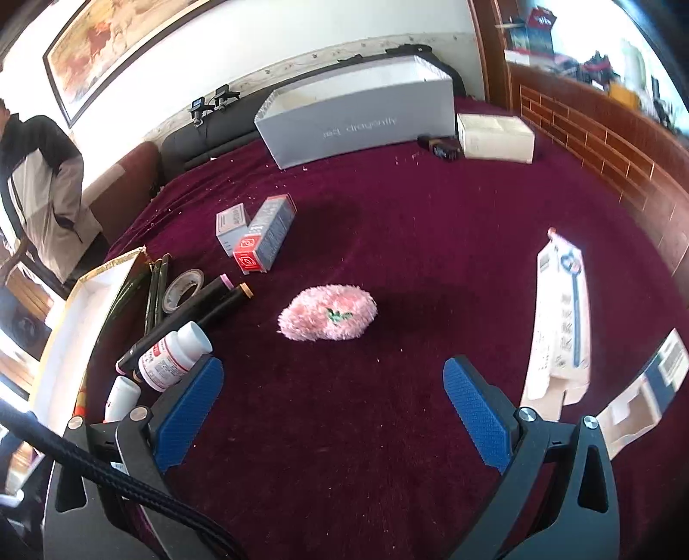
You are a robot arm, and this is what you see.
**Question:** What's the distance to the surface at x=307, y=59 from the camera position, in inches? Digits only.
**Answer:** 45.0

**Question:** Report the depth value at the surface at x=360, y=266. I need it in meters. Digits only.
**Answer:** 0.218

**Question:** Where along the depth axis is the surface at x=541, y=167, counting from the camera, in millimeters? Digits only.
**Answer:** 240

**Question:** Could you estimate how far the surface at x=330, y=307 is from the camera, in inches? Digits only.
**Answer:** 6.2

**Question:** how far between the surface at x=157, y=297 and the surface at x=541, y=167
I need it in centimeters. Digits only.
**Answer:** 50.0

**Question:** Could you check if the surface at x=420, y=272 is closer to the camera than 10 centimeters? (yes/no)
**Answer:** No.

